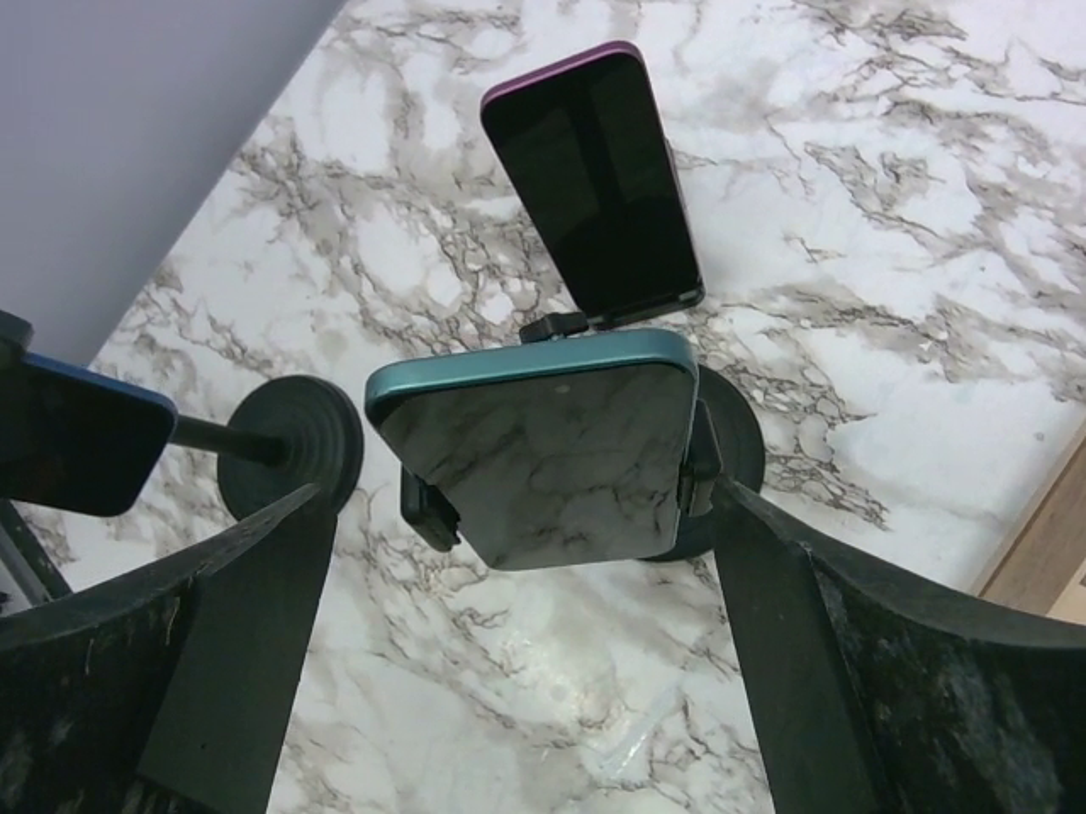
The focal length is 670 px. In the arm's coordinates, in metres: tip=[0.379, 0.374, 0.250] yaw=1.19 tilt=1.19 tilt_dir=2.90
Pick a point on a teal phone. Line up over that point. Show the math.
Teal phone: pixel (552, 441)
Going straight down, the gripper lands at: (608, 535)
Offset right in the picture ≈ 0.004 m
Offset up in the picture ≈ 0.015 m
Picture right, in the arm's axes = (cos(yaw), sin(yaw)) = (cos(1.19), sin(1.19)) = (0.372, 0.928)
Picture up, in the arm's axes = (-sin(yaw), cos(yaw)) = (-0.928, 0.372)
Move = offset right × picture right + offset up × picture up = 0.004 × (0.372, 0.928) + 0.015 × (-0.928, 0.372) = (-0.012, 0.009) m
Goal = tip + move = (0.379, 0.374) + (-0.012, 0.009) = (0.367, 0.383) m
Length of the move = √((-0.012)² + 0.009²) = 0.015 m
Lined up to begin with (within 0.02 m)? 0.015 < 0.02, so yes
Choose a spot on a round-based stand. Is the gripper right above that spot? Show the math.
Round-based stand: pixel (737, 428)
Going straight down, the gripper lands at: (608, 535)
Offset right in the picture ≈ 0.037 m
Offset up in the picture ≈ 0.068 m
Picture right, in the arm's axes = (cos(yaw), sin(yaw)) = (cos(1.19), sin(1.19)) = (0.372, 0.928)
Picture up, in the arm's axes = (-sin(yaw), cos(yaw)) = (-0.928, 0.372)
Move = offset right × picture right + offset up × picture up = 0.037 × (0.372, 0.928) + 0.068 × (-0.928, 0.372) = (-0.049, 0.060) m
Goal = tip + move = (0.379, 0.374) + (-0.049, 0.060) = (0.330, 0.434) m
Length of the move = √((-0.049)² + 0.060²) = 0.077 m
Lined up (within 0.02 m)? 0.077 ≥ 0.02, so no
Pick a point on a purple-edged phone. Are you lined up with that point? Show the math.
Purple-edged phone: pixel (574, 131)
Going straight down, the gripper lands at: (608, 535)
Offset right in the picture ≈ -0.011 m
Offset up in the picture ≈ 0.173 m
Picture right, in the arm's axes = (cos(yaw), sin(yaw)) = (cos(1.19), sin(1.19)) = (0.372, 0.928)
Picture up, in the arm's axes = (-sin(yaw), cos(yaw)) = (-0.928, 0.372)
Move = offset right × picture right + offset up × picture up = -0.011 × (0.372, 0.928) + 0.173 × (-0.928, 0.372) = (-0.165, 0.054) m
Goal = tip + move = (0.379, 0.374) + (-0.165, 0.054) = (0.214, 0.428) m
Length of the move = √((-0.165)² + 0.054²) = 0.174 m
Lined up (within 0.02 m)? 0.174 ≥ 0.02, so no
